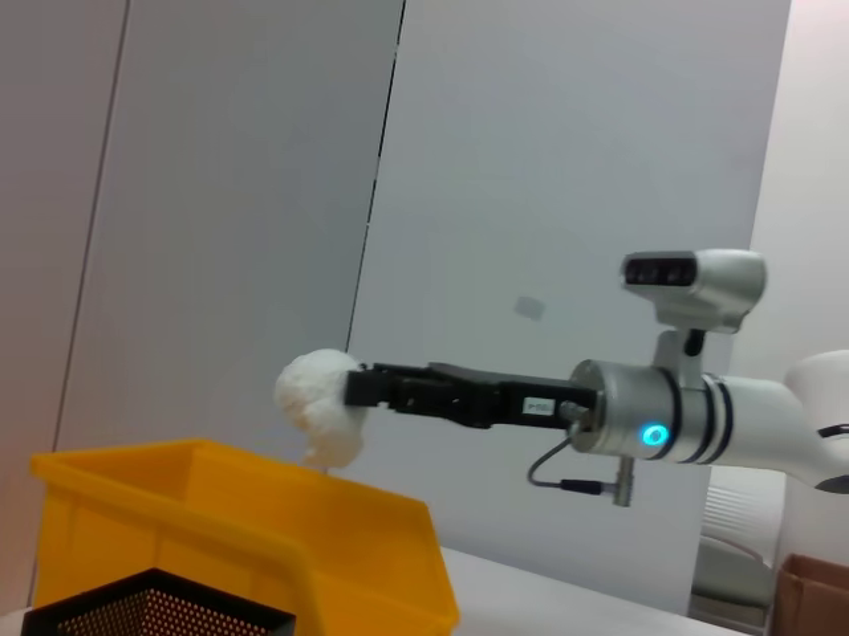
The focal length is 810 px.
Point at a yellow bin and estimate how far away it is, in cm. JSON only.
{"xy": [332, 550], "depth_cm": 51.0}
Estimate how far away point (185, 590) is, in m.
0.335
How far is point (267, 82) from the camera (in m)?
0.684
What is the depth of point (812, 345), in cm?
225.2
